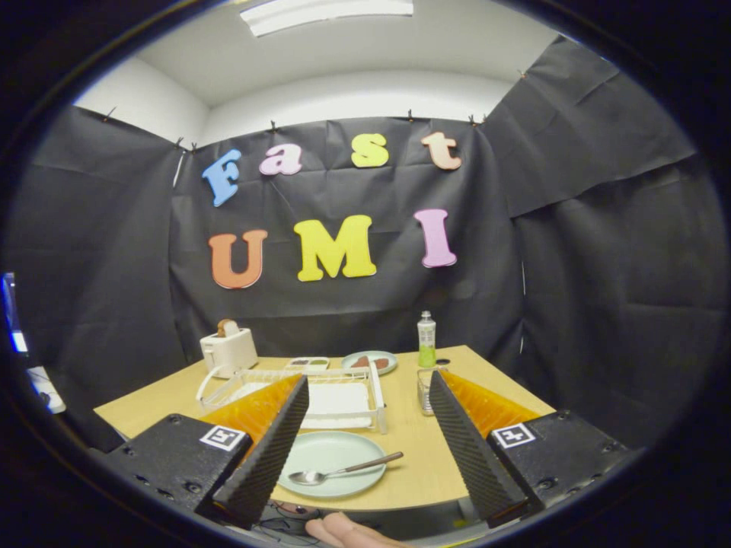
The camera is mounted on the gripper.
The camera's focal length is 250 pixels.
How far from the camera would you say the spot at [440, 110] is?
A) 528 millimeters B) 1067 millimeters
B

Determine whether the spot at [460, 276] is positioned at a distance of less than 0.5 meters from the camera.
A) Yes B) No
B

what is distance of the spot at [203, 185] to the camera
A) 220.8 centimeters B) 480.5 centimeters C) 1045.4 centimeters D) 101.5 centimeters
D

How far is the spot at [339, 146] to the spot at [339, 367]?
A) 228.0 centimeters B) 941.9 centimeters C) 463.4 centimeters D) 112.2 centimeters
D

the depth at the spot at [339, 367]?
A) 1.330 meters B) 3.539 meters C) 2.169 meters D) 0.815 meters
D

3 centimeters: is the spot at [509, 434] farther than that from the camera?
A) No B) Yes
B

